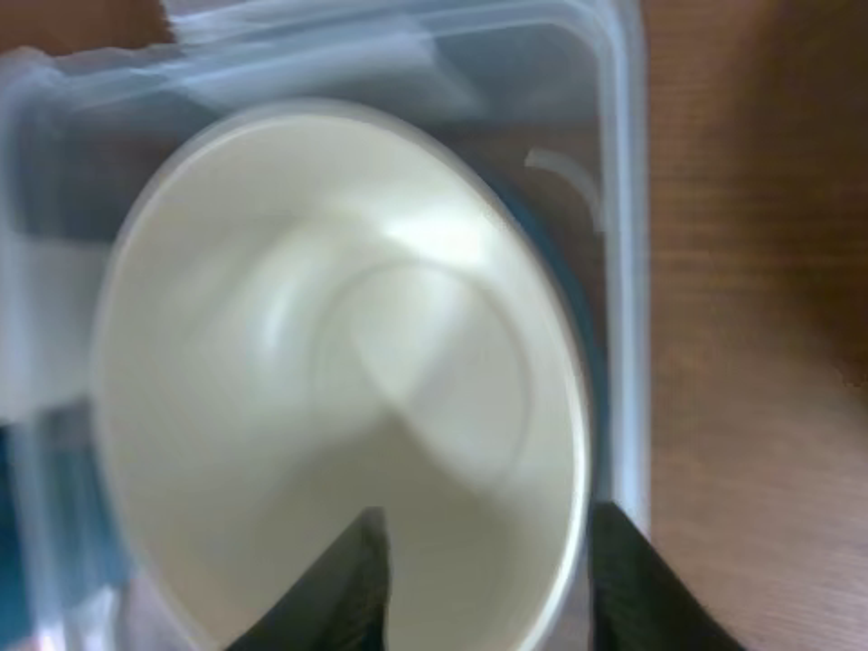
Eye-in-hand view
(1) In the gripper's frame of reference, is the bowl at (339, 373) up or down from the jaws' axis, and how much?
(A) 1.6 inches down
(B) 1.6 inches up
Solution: A
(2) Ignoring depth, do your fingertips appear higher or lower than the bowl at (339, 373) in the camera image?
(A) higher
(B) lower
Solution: B
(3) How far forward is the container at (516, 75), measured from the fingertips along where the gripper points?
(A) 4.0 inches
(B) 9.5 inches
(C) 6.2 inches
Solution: C
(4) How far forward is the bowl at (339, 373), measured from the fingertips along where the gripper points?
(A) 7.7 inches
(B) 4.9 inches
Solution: B
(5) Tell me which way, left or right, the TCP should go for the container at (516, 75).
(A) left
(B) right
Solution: B
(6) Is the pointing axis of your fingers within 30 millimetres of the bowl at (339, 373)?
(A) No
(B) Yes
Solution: A
